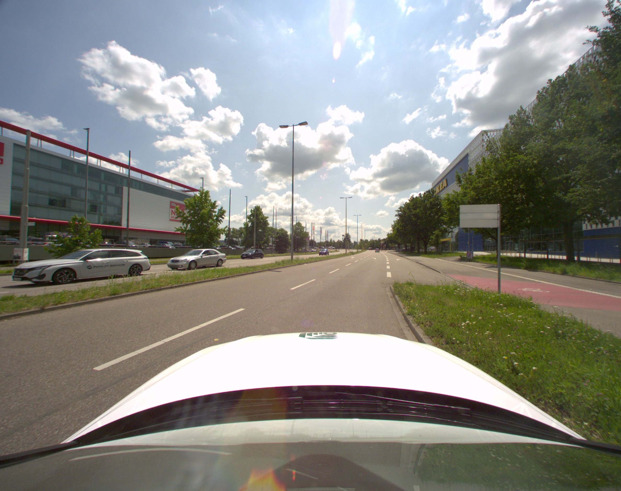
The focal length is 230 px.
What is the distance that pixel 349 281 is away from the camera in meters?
11.0

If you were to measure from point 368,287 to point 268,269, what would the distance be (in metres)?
7.10

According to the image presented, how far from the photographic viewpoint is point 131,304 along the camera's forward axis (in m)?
5.81

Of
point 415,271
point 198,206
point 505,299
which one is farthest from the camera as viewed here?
point 198,206

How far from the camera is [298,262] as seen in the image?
19.6m

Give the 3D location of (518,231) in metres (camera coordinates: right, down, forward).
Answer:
(27.21, -1.67, 31.06)

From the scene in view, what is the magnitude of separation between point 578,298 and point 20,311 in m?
14.4

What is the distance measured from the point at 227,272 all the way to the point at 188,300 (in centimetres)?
497

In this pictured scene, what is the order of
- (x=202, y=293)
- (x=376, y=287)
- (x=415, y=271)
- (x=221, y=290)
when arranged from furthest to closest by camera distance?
(x=415, y=271), (x=376, y=287), (x=221, y=290), (x=202, y=293)

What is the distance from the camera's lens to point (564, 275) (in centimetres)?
1282

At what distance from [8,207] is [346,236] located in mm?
78457

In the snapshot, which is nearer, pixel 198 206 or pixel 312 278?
pixel 312 278

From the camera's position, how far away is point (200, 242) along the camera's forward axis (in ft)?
112

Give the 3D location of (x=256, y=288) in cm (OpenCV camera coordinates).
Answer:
(-213, 158, 851)

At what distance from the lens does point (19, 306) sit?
4.95 metres

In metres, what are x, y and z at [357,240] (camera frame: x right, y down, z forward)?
(13.81, -1.14, 75.42)

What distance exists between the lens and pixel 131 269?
39.1 ft

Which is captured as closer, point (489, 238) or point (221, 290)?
point (221, 290)

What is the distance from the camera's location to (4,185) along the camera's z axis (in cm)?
5362

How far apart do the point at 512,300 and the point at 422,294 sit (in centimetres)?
223

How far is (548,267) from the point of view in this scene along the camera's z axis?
48.2ft

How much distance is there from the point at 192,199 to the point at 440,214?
4944 cm
